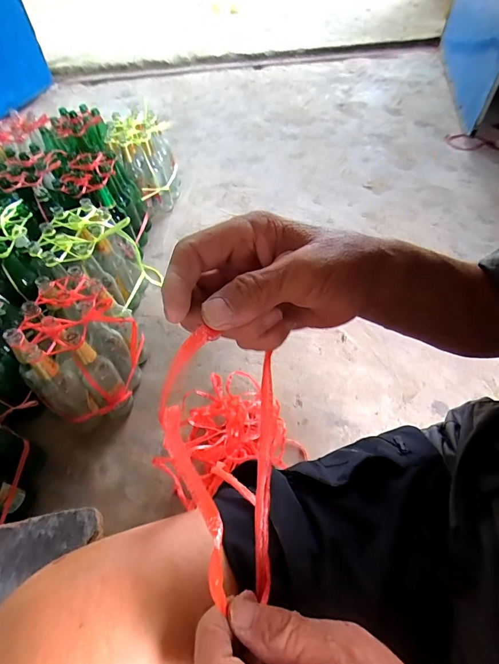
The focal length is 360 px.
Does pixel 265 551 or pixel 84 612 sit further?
pixel 265 551

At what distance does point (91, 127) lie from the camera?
54.36 inches

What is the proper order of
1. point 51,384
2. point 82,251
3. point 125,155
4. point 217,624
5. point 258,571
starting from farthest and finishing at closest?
point 125,155 → point 82,251 → point 51,384 → point 258,571 → point 217,624

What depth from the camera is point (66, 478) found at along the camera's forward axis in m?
0.782

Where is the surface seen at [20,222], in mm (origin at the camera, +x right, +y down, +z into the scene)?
(-610, -292, 951)

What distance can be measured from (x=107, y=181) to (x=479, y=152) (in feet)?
4.957

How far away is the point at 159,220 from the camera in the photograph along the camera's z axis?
4.557 feet

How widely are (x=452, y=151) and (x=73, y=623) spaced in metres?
1.900

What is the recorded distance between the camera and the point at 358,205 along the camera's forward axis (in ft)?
4.339

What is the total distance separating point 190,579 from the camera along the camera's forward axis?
22.2cm

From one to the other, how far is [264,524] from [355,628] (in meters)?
0.075

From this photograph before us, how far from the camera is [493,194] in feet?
4.473

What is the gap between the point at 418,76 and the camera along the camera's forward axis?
6.679 feet

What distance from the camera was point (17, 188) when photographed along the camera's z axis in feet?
3.501

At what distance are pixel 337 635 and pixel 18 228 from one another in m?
1.061

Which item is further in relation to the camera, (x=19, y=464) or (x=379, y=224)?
(x=379, y=224)

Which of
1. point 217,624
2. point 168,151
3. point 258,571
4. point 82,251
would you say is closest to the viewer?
point 217,624

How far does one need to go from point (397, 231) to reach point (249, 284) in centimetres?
133.1

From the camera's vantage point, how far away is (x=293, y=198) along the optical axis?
152.7cm

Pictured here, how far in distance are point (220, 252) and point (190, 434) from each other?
654 mm

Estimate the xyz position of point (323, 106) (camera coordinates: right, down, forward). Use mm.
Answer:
(403, -1240, 1959)

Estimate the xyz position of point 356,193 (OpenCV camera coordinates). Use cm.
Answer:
(41.4, -53.6, 138.1)
